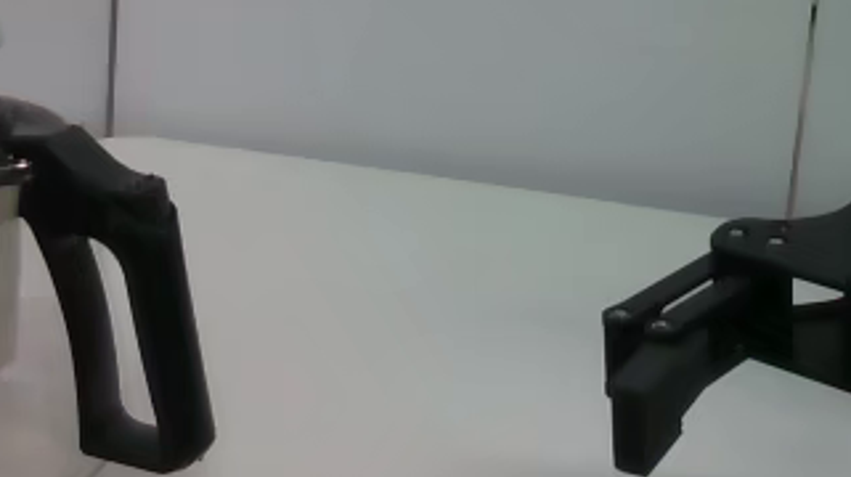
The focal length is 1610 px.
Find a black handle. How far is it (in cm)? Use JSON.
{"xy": [83, 200], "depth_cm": 48.2}
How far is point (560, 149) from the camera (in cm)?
88.5
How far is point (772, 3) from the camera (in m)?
0.844
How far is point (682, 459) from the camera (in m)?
0.585
